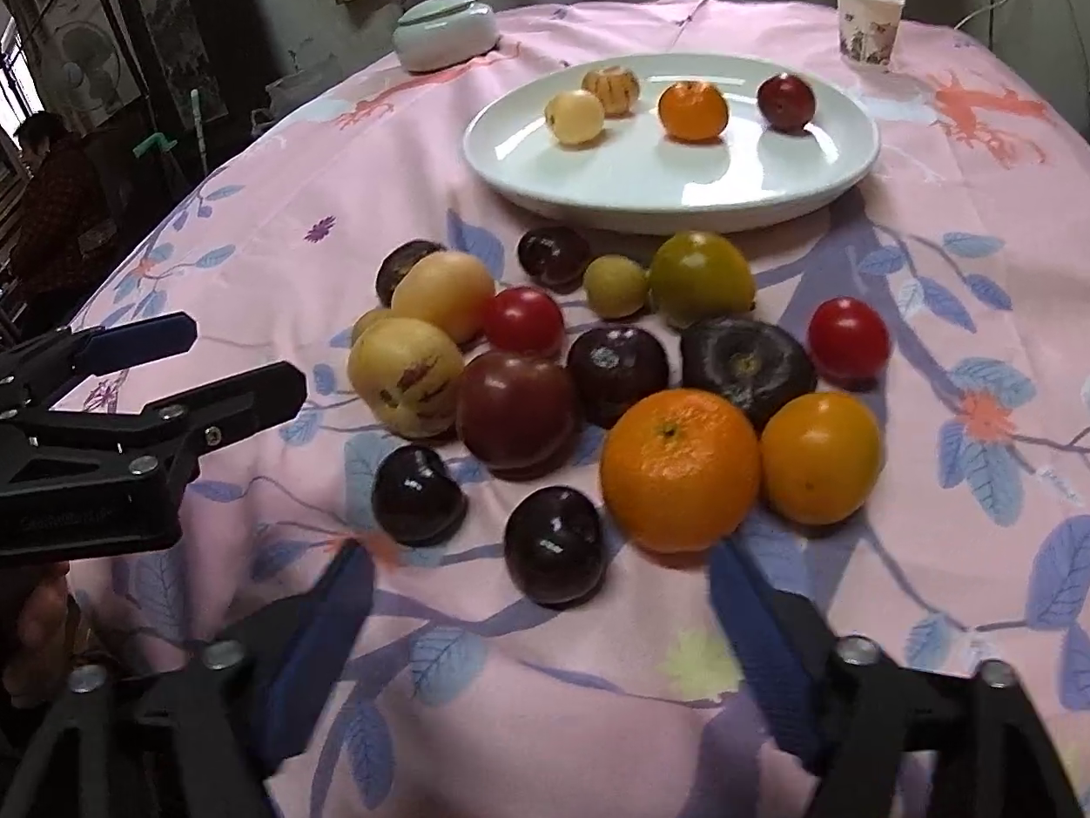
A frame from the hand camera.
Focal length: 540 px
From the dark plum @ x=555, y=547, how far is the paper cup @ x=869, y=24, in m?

My estimate is 0.533 metres.

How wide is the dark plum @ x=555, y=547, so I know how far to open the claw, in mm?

Approximately 28 millimetres.

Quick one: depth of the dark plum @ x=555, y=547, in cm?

13.7 centimetres.

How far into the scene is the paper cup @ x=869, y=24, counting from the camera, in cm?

It's about 33.6 centimetres away.

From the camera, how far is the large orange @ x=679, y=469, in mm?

The large orange @ x=679, y=469 sits about 132 millimetres away.

